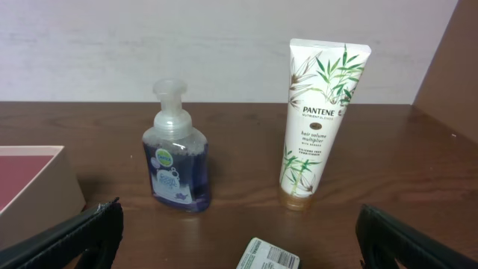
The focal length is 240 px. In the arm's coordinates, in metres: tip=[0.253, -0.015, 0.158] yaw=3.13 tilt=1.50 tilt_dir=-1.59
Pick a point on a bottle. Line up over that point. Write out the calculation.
Bottle: at (175, 143)
Spot straight below the gripper: below the picture
Offset right in the picture ≈ -0.067 m
Offset up in the picture ≈ 0.157 m
Picture right, in the arm's axes = (cos(yaw), sin(yaw)) = (cos(3.13), sin(3.13)) = (-1.000, 0.012)
Picture up, in the arm's axes = (-sin(yaw), cos(yaw)) = (-0.012, -1.000)
Move = offset right · picture right + offset up · picture up = -0.067 · (-1.000, 0.012) + 0.157 · (-0.012, -1.000) = (0.065, -0.158) m
New position = tip + move = (0.253, -0.015) + (0.065, -0.158) = (0.318, -0.173) m
Length of the move = √(0.065² + (-0.158)²) = 0.171 m
Already lined up (within 0.02 m)? 0.171 ≥ 0.02, so no
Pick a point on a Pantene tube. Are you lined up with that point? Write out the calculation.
Pantene tube: at (327, 63)
Spot straight below the gripper: below the picture
Offset right in the picture ≈ 0.085 m
Offset up in the picture ≈ 0.165 m
Picture right, in the arm's axes = (cos(yaw), sin(yaw)) = (cos(3.13), sin(3.13)) = (-1.000, 0.012)
Picture up, in the arm's axes = (-sin(yaw), cos(yaw)) = (-0.012, -1.000)
Move = offset right · picture right + offset up · picture up = 0.085 · (-1.000, 0.012) + 0.165 · (-0.012, -1.000) = (-0.087, -0.164) m
New position = tip + move = (0.253, -0.015) + (-0.087, -0.164) = (0.166, -0.179) m
Length of the move = √((-0.087)² + (-0.164)²) = 0.186 m
Lined up (within 0.02 m)? 0.186 ≥ 0.02, so no
